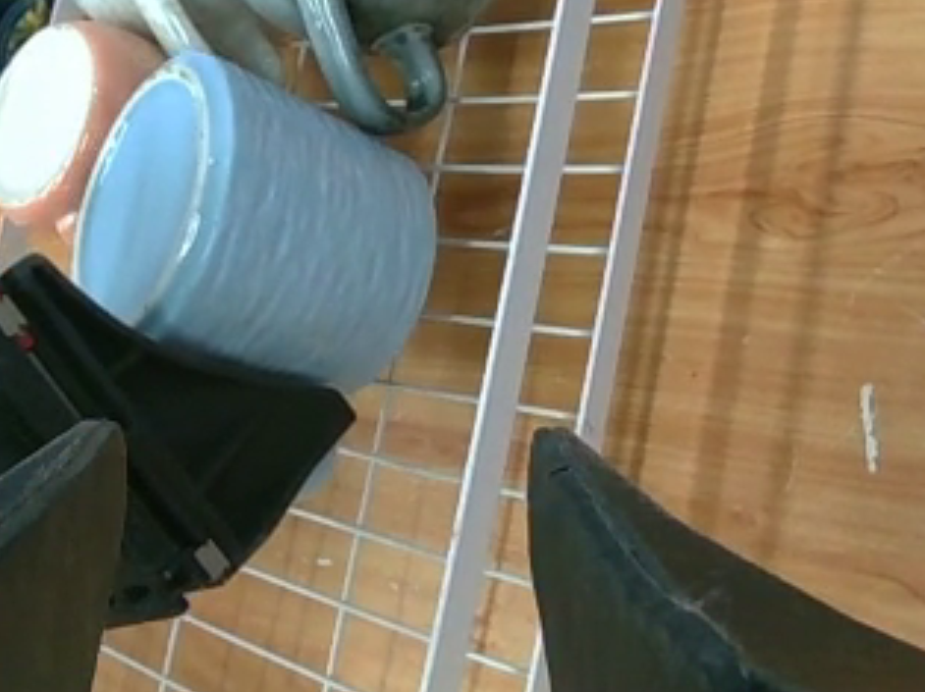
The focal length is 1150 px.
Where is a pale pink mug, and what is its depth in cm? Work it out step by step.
Position in the image: (69, 80)
Edges: (4, 212), (107, 23)
Size in the image = √((107 - 4)² + (212 - 23)²) = 215 px
Actual size ≈ 8.0 cm
Depth = focal length × actual size / size in the image = 1150 × 8.0 / 215 = 42.8 cm
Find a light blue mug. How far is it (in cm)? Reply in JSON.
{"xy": [251, 234], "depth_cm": 32.5}
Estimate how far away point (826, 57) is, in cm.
37.3
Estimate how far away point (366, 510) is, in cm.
45.6
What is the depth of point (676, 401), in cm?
38.1
